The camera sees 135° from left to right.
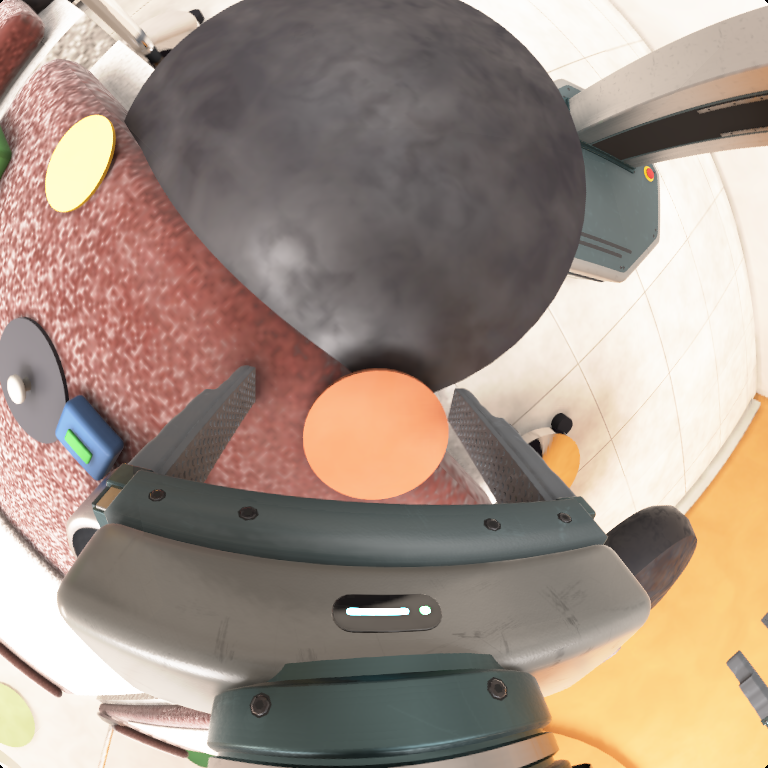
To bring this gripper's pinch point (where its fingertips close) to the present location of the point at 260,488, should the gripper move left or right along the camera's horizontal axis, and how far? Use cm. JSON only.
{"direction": "left", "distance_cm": 7.5}

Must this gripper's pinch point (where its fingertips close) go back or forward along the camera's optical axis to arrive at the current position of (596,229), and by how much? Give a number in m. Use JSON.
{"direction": "forward", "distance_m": 0.417}

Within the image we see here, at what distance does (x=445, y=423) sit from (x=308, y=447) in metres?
0.10

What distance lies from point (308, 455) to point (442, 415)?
95 mm

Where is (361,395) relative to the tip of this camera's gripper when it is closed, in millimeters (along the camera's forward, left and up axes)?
(-1, -4, 0)

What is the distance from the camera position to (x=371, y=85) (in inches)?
5.74

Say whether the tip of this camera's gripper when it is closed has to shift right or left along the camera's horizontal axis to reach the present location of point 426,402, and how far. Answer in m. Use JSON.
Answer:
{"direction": "right", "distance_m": 0.047}

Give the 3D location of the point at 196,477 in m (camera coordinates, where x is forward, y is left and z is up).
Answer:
(0.110, 0.073, -0.037)

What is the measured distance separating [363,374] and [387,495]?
9.6cm

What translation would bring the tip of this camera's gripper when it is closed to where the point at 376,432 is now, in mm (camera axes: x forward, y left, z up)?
(8, -14, -25)

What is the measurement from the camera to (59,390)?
17.5 cm

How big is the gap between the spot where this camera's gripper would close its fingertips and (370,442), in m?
0.04

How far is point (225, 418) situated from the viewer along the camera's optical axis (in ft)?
0.47

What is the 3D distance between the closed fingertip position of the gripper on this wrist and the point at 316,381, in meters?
0.03

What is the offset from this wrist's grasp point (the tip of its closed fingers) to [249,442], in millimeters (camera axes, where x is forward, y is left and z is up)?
(6, 76, -34)

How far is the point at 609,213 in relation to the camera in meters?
0.61

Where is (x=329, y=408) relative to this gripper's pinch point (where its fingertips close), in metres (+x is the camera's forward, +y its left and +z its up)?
(-0.001, 0.016, -0.009)

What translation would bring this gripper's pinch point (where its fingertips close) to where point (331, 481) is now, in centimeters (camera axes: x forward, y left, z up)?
(1.7, 1.9, -6.3)

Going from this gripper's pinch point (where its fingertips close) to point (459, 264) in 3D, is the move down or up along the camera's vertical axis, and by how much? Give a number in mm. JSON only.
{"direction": "up", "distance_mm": 85}

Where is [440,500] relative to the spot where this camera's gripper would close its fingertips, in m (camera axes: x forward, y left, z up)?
(0.046, -0.065, -0.089)
